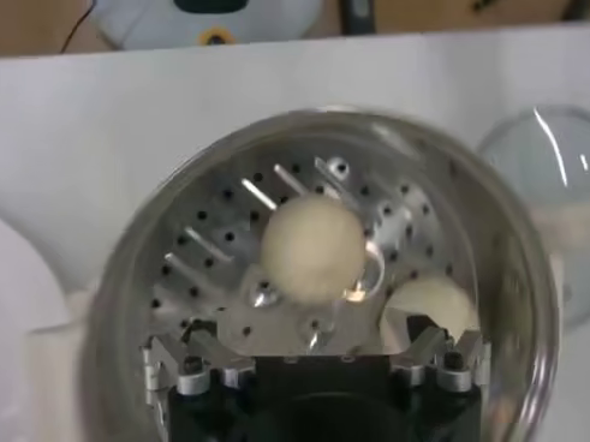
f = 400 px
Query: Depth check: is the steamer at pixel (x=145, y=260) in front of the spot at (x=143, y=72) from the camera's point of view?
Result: Yes
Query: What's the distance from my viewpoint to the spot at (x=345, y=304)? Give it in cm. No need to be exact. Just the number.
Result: 31
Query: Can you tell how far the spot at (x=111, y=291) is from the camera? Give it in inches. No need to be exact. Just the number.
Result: 9
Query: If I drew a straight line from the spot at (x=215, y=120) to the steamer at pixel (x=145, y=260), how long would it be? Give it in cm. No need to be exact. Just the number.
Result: 20
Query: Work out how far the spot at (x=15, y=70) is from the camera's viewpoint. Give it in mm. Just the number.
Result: 373
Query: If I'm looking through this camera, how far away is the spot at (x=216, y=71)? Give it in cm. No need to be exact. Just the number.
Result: 42
